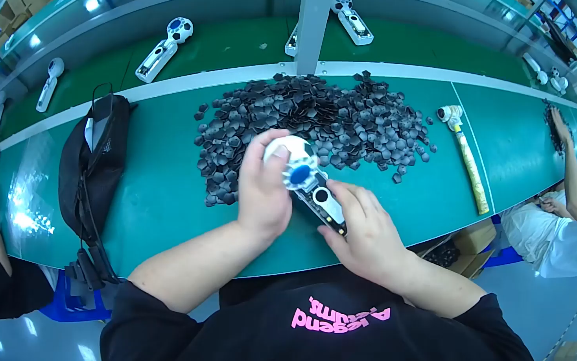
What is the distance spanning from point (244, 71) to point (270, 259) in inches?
13.84

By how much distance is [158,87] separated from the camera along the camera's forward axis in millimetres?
421

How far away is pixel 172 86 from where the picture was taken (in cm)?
42.3

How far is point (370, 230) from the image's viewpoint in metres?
0.274

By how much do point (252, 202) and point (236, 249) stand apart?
6.1 centimetres

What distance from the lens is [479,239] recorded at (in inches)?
34.87

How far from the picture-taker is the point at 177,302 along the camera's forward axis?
0.262 meters

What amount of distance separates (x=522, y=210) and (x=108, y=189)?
1.455m

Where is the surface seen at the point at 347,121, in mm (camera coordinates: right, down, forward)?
(106, -106, 415)

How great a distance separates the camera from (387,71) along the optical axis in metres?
0.466

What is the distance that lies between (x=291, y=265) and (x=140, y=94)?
43.7 cm

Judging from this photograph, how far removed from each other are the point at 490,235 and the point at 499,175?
2.452 ft

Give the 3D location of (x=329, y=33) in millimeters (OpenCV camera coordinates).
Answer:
(98, -362, 509)

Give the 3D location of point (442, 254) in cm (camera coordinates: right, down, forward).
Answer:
(79.5, 40.5, 103.4)

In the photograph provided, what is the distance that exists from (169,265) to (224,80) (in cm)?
34.4

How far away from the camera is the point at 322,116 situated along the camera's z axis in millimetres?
406

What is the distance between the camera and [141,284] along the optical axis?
0.846 feet

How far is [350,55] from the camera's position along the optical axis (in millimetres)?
510
